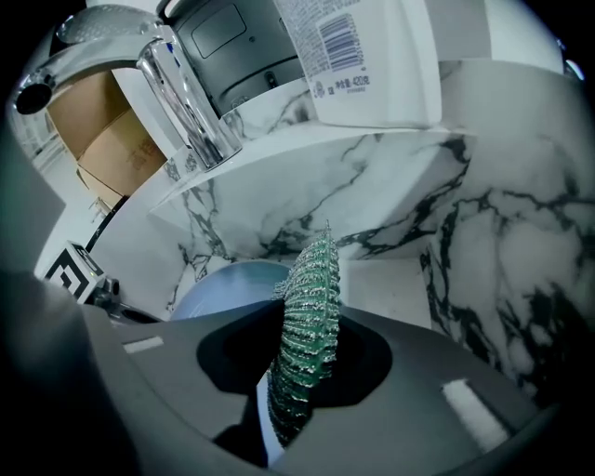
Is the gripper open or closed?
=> Closed around a green object.
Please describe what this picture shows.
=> A wide-angle view from a gripper-mounted camera shows a ridged, glittery green object in front of a white marble-patterned sink area with a chrome faucet, a white bottle and a cardboard box.
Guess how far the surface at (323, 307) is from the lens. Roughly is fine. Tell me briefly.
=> Estimated at 64 mm.
